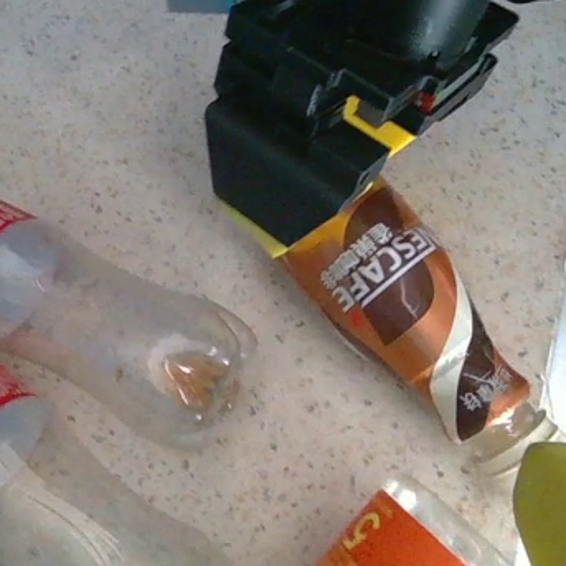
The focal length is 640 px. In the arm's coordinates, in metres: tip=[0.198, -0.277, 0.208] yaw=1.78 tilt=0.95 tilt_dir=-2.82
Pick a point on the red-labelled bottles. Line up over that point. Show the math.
Red-labelled bottles: pixel (2, 274)
Where the gripper would land: (287, 535)
Gap right in the picture ~ -0.113 m
Gap up in the picture ~ 0.099 m
Picture right, in the arm's axes = (cos(yaw), sin(yaw)) = (cos(1.78), sin(1.78)) = (-0.208, 0.978)
Picture up, in the arm's axes = (-sin(yaw), cos(yaw)) = (-0.978, -0.208)
Move = gap right * picture right + gap up * picture up = -0.113 * (-0.208, 0.978) + 0.099 * (-0.978, -0.208) = (-0.073, -0.131) m
Goal = tip + move = (0.198, -0.277) + (-0.073, -0.131) = (0.125, -0.408) m
Distance to move = sqrt((-0.073)**2 + (-0.131)**2) = 0.150 m
Already lined up (within 0.02 m)? 0.150 >= 0.02, so no
